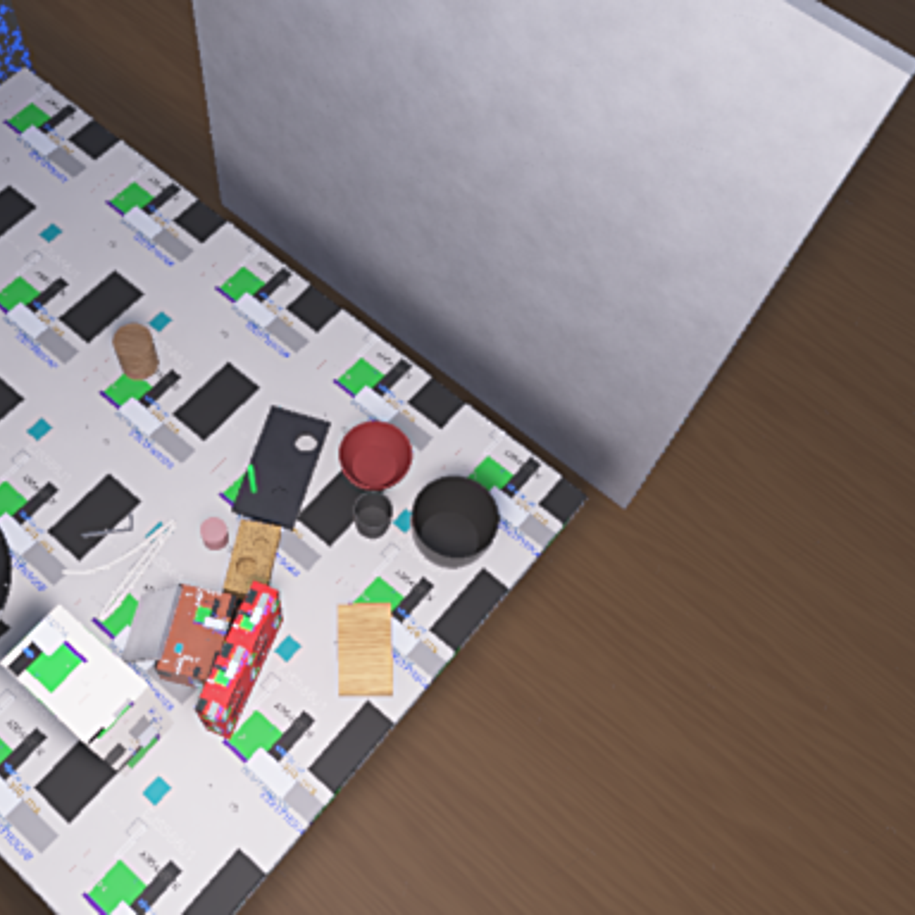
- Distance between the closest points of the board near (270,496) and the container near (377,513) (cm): 5.8 centimeters
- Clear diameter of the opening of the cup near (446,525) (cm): 8.8 centimeters
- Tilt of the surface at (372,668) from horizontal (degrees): 0°
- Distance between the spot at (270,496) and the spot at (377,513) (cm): 11.7 centimeters
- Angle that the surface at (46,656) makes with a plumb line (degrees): 90°
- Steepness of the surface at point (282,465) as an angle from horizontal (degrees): 0°
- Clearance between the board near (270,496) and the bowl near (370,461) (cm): 2.6 centimeters
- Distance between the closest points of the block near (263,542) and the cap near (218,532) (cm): 1.0 centimeters
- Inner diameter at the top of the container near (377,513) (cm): 3.8 centimeters
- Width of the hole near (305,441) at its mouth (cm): 2.4 centimeters
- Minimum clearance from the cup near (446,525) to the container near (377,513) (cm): 2.0 centimeters
